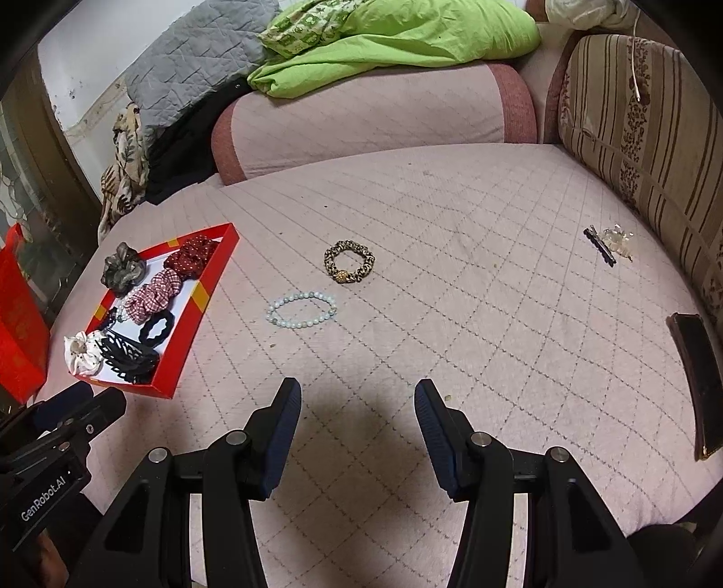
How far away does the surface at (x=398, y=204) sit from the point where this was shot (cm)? 35.3 centimetres
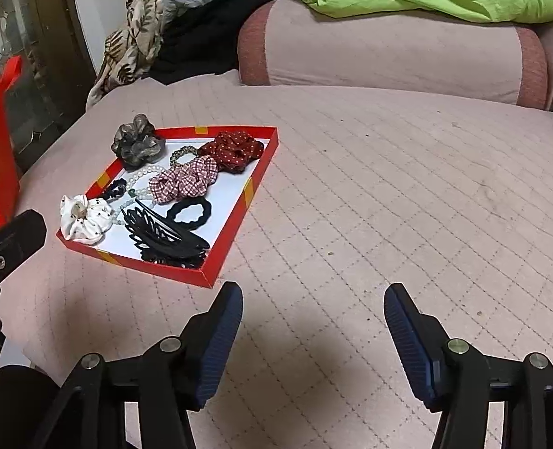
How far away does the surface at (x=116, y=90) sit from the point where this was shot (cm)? 80.2 centimetres
